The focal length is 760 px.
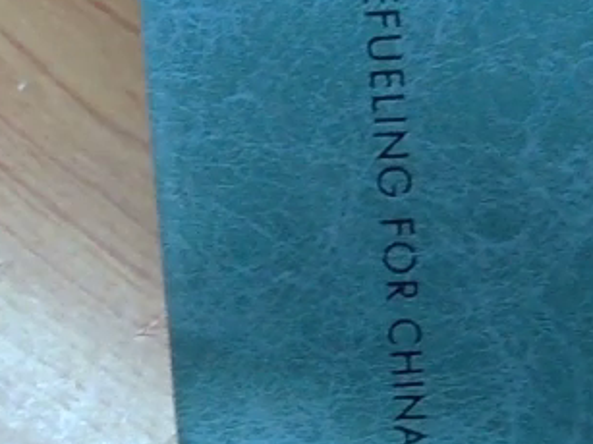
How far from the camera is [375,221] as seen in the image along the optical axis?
0.100m

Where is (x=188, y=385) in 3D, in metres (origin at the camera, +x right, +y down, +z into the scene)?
(-0.015, 0.023, 0.107)

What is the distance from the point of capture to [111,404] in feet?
0.479

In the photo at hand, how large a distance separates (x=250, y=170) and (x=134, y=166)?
1.74 inches

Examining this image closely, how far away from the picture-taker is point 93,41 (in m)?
0.137

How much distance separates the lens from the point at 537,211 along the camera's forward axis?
0.098 metres

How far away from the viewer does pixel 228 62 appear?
0.328 feet

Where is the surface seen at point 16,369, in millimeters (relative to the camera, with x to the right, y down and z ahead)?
(-53, 28, 147)

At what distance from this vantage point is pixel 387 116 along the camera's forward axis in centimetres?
9.8

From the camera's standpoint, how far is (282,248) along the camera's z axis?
10.2 centimetres

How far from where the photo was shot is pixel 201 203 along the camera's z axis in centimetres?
10.3

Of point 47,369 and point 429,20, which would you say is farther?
point 47,369

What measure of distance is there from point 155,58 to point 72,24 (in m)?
0.043

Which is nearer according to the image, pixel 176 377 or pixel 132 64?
pixel 176 377

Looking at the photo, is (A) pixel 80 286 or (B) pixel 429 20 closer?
(B) pixel 429 20

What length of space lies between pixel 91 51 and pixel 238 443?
2.91 inches

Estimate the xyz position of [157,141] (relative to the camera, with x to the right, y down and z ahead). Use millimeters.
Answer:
(-18, -11, 103)

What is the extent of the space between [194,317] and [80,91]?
0.180 ft

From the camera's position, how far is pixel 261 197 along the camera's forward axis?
10.2 cm

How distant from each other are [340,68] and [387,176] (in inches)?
0.60

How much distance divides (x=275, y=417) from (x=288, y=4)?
0.056 m
